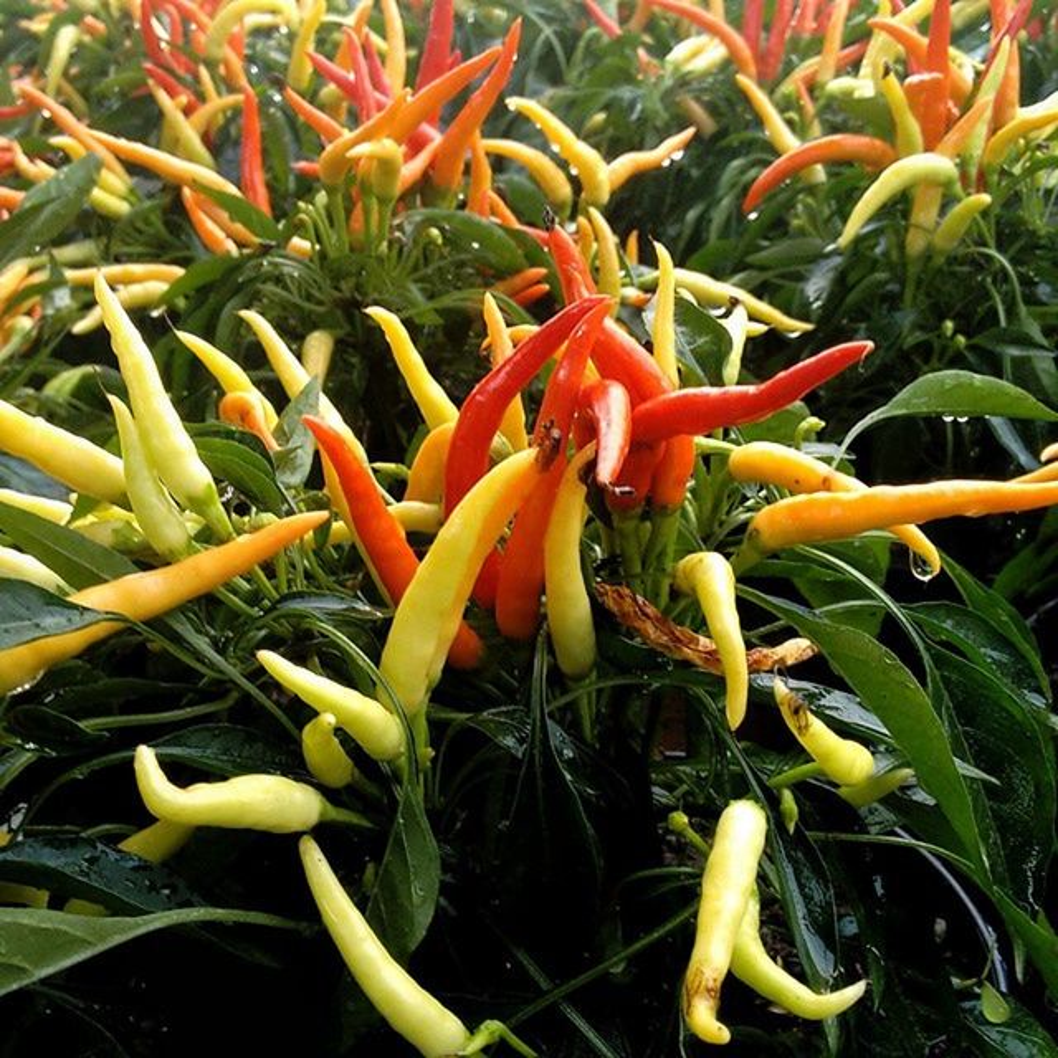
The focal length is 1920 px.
The overall length of the ripening red pepper at (546, 490) works out to 2.4 inches.
As the crow flies, the green leaf at (890, 710) to the yellow chili pepper at (452, 581) is 3.1 inches.
The depth of the yellow chili pepper at (452, 581) is 12.9 inches.
